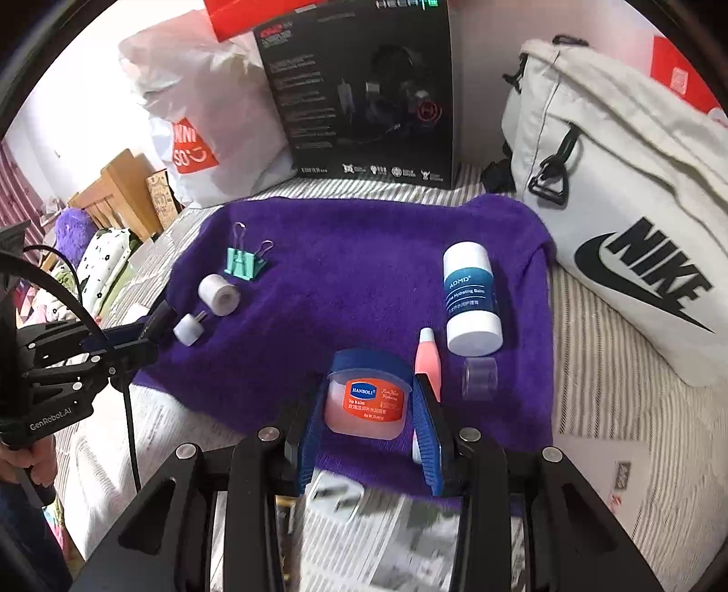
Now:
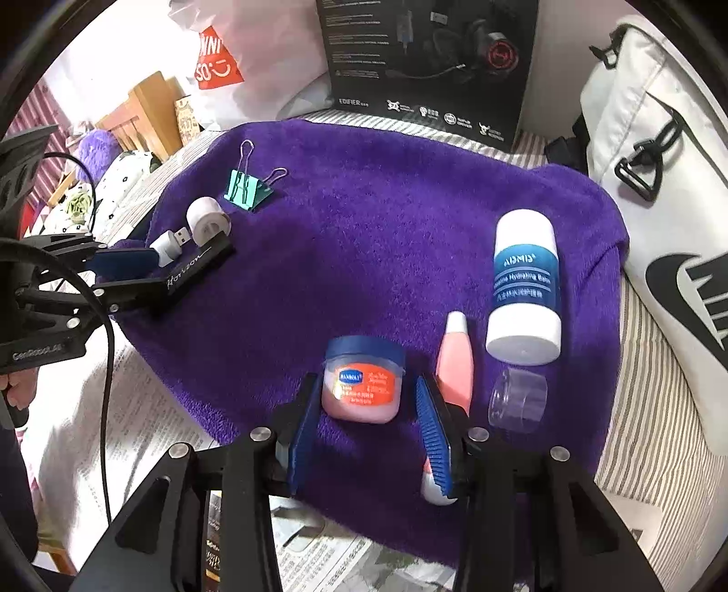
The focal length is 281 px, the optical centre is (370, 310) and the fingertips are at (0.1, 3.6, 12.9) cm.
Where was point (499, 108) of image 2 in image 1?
[434, 154]
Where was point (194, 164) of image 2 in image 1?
[192, 246]
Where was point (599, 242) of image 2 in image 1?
[526, 248]
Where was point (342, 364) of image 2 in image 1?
[348, 379]
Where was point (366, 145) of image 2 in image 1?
[334, 212]
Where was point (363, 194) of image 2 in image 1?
[340, 252]
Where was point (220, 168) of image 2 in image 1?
[216, 247]
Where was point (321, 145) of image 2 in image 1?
[299, 217]
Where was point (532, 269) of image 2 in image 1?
[469, 286]
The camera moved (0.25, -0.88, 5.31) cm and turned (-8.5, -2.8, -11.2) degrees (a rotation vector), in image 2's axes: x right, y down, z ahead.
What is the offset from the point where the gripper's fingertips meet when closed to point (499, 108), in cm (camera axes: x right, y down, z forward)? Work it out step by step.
Match in image 1: (434, 154)
Lens distortion: too large to triangulate
Depth: about 18.1 cm
Right of the camera: about 11.5 cm
Down from the camera: about -17.9 cm
From the fingertips = (right, down, depth) - fingertips = (11.5, -17.9, 18.1) - (0.1, 3.6, 12.9) = (11.4, -21.5, 5.2) cm
Would closing now pinch that exact spot? no
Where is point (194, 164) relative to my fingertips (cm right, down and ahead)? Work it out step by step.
Match in image 1: (192, 246)
Lens distortion: too large to triangulate
Depth: about 19.5 cm
Right of the camera: about -16.1 cm
Down from the camera: about -13.4 cm
From the fingertips = (right, down, depth) - fingertips = (-16.1, -13.4, 19.5) - (0.1, 3.6, 12.9) = (-16.2, -17.0, 6.6) cm
Would closing now pinch that exact spot? no
